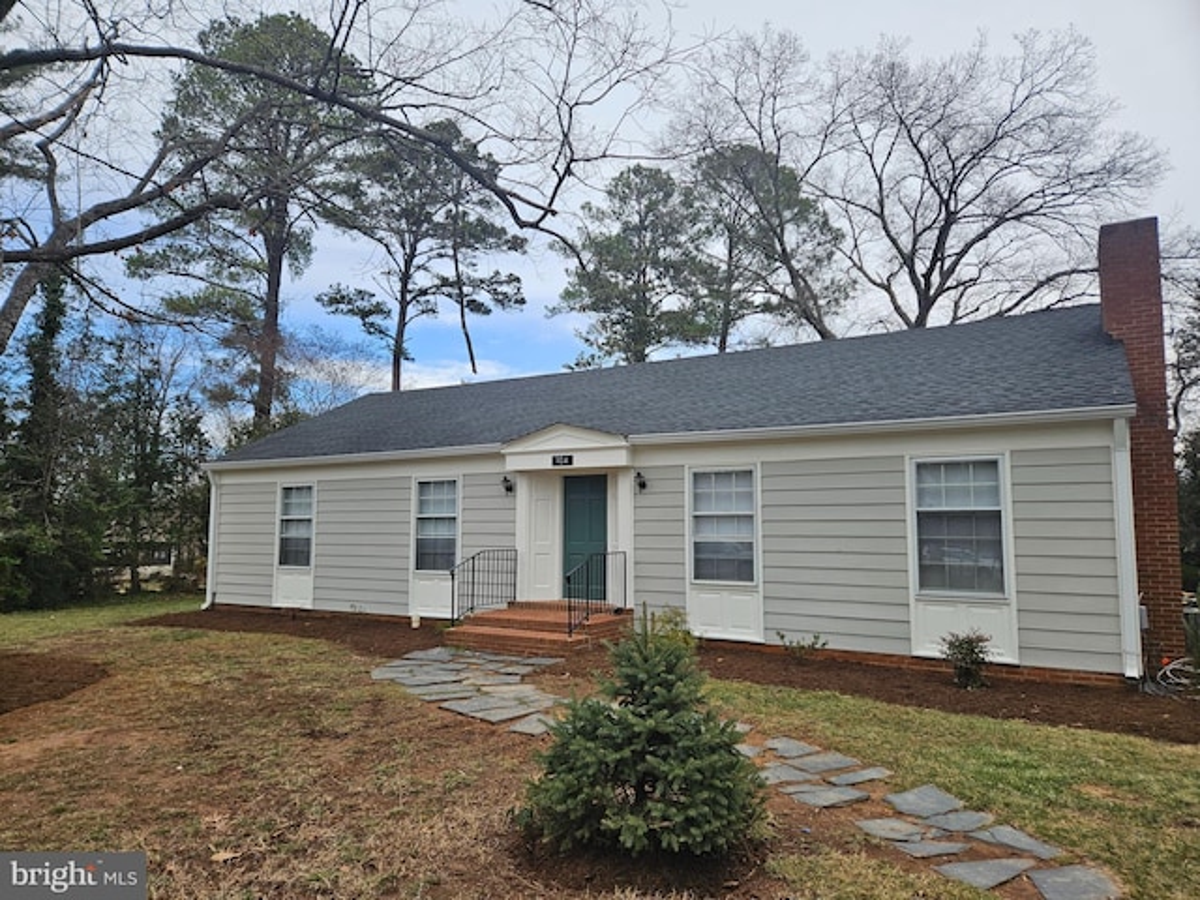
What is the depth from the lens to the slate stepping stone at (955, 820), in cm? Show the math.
Opposite edges: (926, 821), (993, 821)
Physical size across the view ≈ 34.3 cm
Apparent size = 993 − 926 = 67 px
Focal length ≈ 730 px
Depth = focal length × physical size ÷ apparent size = 730 × 34.3 ÷ 67 = 373.7 cm
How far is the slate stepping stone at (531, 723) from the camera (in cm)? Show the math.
Opposite edges: (510, 725), (551, 725)
Physical size across the view ≈ 30.7 cm
Apparent size = 551 − 510 = 41 px
Depth = focal length × physical size ÷ apparent size = 730 × 30.7 ÷ 41 = 546.6 cm
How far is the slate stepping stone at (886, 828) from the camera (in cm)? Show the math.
Opposite edges: (856, 824), (923, 833)
Physical size across the view ≈ 33.7 cm
Apparent size = √((923 − 856)² + (833 − 824)²) = 68 px
Depth = focal length × physical size ÷ apparent size = 730 × 33.7 ÷ 68 = 361.8 cm
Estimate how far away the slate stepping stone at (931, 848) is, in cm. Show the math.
Opposite edges: (892, 846), (969, 846)
Physical size across the view ≈ 35.9 cm
Apparent size = 969 − 892 = 77 px
Depth = focal length × physical size ÷ apparent size = 730 × 35.9 ÷ 77 = 340.4 cm
